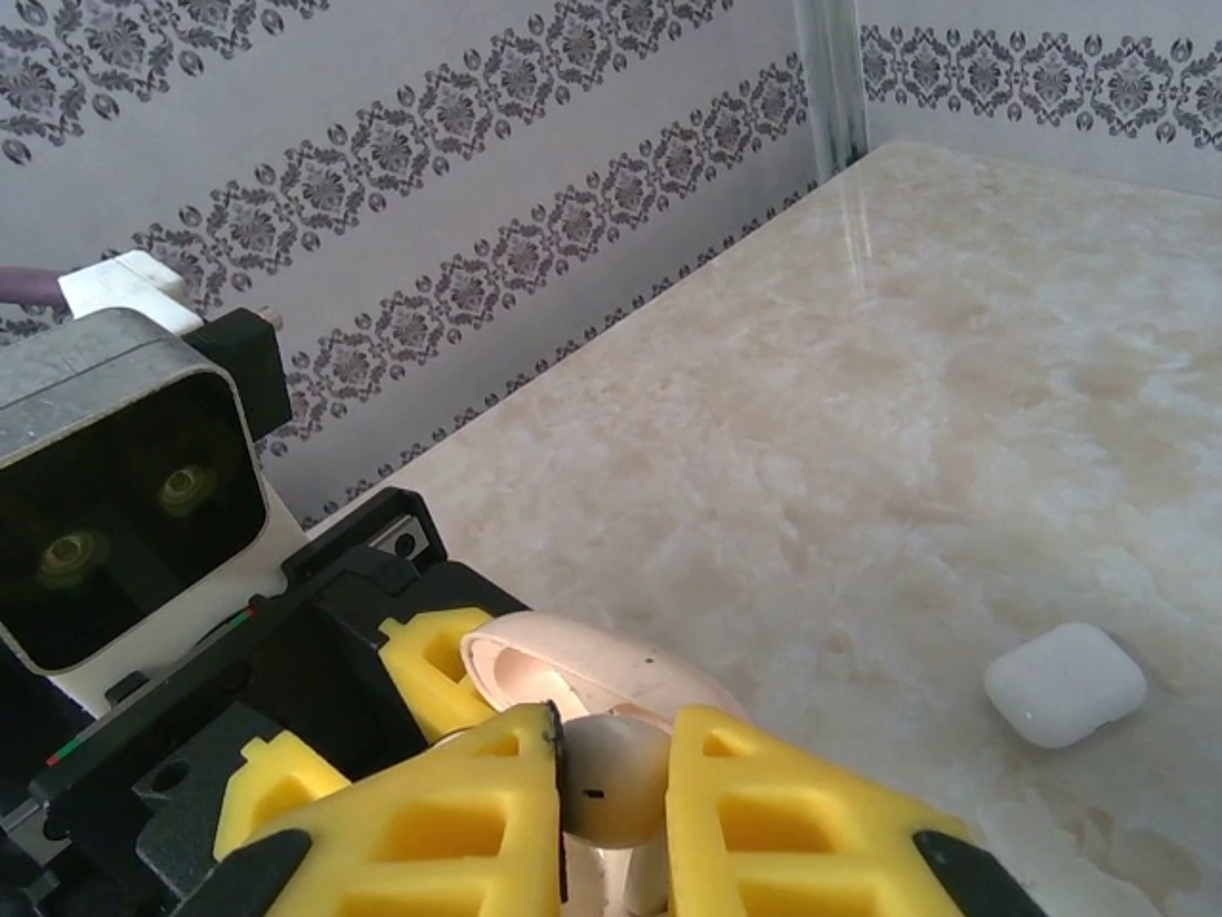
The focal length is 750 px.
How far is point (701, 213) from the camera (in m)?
0.754
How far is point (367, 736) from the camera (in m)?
0.163
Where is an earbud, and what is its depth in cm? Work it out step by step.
Pixel: (617, 755)
Edge pixels: (614, 847), (617, 717)
Apparent span = sqrt((617 - 614)^2 + (847 - 717)^2) = 130 px
Physical span: about 1.4 cm
Depth = focal length * physical span / apparent span = 750 * 1.4 / 130 = 8.1 cm
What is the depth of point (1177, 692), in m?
0.325
